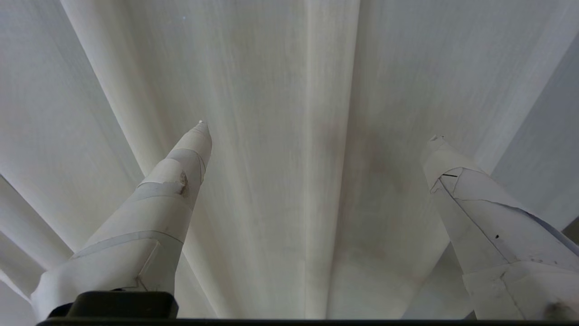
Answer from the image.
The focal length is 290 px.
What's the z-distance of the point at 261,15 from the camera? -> 6.4 inches.
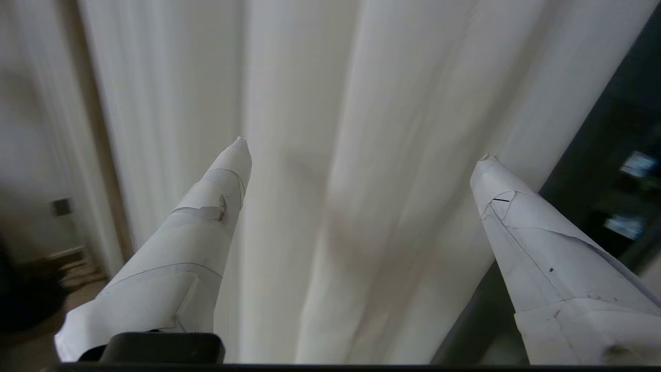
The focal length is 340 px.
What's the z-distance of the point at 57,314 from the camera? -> 54.2 inches.
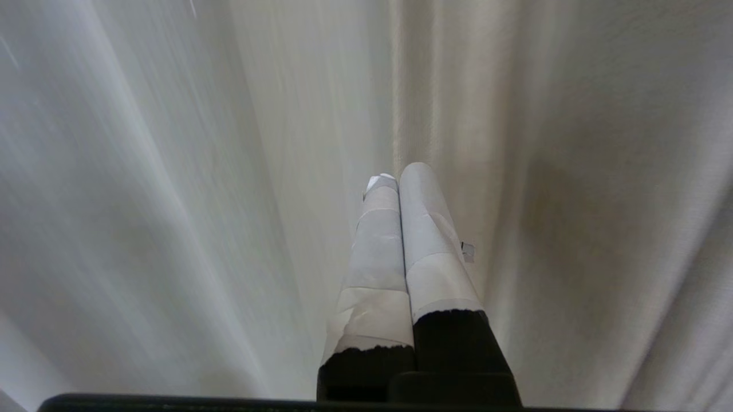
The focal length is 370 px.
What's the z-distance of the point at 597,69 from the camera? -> 7.1 inches.
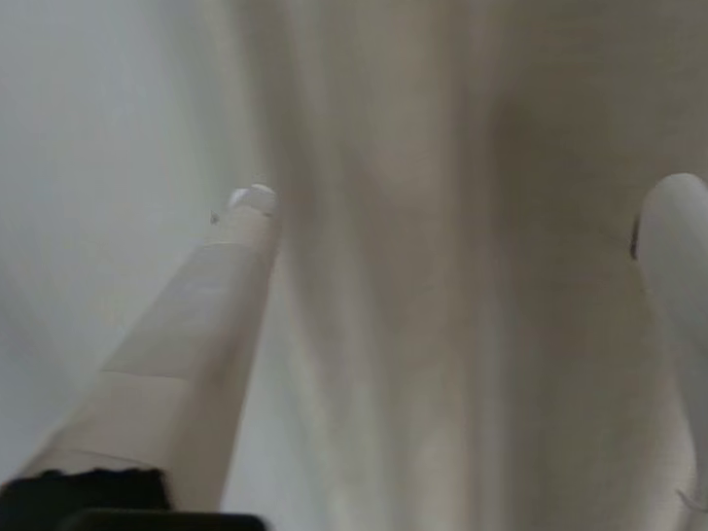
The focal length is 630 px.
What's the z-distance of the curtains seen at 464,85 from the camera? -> 6.6 inches.
